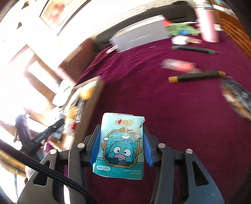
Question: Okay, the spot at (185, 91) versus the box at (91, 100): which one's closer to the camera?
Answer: the spot at (185, 91)

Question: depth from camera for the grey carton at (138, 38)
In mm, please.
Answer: 371 mm

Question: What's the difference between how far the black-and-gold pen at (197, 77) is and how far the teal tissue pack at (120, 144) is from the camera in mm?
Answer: 74 mm

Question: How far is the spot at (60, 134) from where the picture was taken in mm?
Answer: 223 mm

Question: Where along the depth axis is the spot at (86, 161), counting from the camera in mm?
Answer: 63 mm

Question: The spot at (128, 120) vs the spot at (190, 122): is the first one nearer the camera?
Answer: yep

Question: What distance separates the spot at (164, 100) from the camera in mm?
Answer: 204 mm

